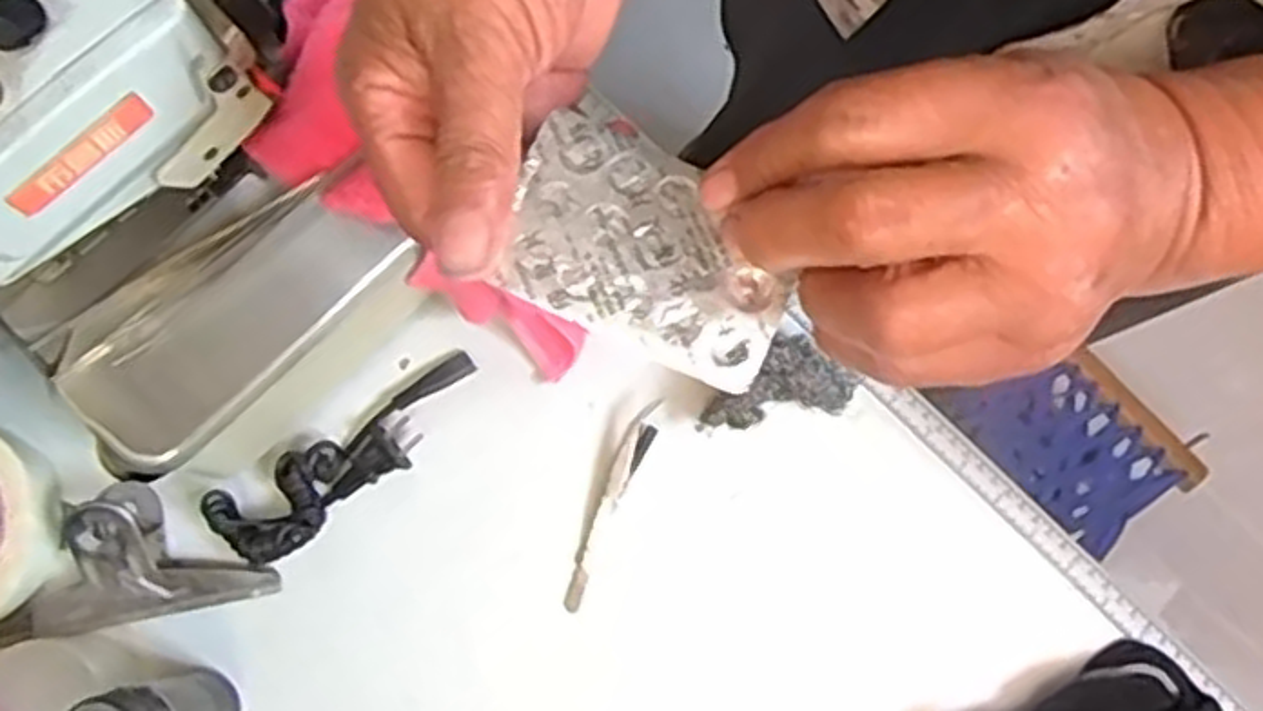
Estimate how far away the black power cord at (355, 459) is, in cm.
57.0
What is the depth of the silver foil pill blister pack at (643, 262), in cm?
31.2
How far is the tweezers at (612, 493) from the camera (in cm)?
57.6
